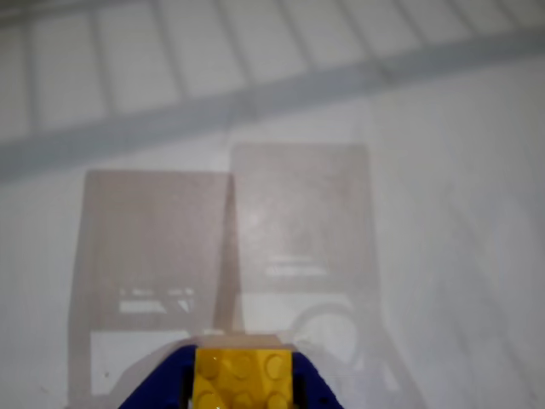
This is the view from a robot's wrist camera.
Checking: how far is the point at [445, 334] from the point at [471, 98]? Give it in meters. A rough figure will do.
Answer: about 0.12 meters
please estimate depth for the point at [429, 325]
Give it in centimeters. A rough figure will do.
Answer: about 13 centimeters
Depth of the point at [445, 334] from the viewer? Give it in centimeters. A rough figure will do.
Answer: about 13 centimeters
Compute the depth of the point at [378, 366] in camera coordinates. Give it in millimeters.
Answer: about 122 millimeters
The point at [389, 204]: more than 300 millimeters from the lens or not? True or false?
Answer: false
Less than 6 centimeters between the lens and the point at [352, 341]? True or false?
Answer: false
